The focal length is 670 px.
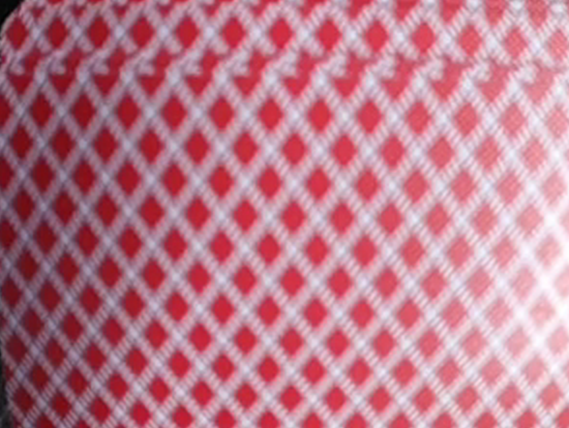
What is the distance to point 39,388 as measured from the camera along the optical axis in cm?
6.0

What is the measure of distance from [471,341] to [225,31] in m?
0.03

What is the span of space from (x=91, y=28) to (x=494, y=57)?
0.110 feet

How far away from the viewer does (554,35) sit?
1.98 inches

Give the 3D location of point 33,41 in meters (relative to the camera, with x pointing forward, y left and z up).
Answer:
(0.053, 0.022, 0.014)

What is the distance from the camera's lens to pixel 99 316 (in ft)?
0.19

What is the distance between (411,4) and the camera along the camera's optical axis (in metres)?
0.05

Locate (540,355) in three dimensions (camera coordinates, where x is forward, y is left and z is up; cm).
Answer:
(5.6, -2.3, -1.3)

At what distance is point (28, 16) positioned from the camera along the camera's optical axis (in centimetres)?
5.3

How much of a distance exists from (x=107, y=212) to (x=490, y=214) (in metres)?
0.03

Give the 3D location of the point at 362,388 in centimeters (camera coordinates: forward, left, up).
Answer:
(5.7, -0.7, -1.6)

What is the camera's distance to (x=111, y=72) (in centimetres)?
5.3

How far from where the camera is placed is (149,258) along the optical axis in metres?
0.06

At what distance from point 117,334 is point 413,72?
0.112 ft

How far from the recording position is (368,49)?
0.05 meters

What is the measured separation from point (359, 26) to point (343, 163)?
0.01 metres

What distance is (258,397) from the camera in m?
0.06
